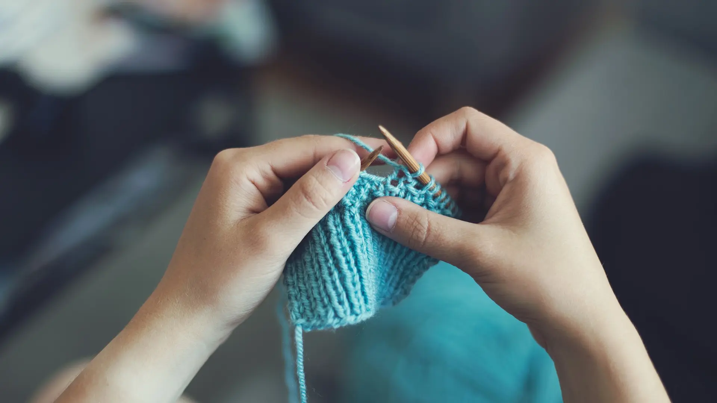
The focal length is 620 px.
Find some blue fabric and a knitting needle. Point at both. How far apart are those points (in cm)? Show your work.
Blue fabric: pixel (357, 256), depth ≈ 32.1 cm
Knitting needle: pixel (406, 157), depth ≈ 31.0 cm
Difference in the image plane ≈ 5.6 cm
Depth difference = 32.1 − 31.0 = 1.1 cm
Straight-line distance = √(difference in the image plane² + depth difference²) = √(5.6² + 1.1²) = 5.7 cm
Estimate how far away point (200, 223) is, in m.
0.316
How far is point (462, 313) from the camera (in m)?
0.405
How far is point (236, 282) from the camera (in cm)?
30.3
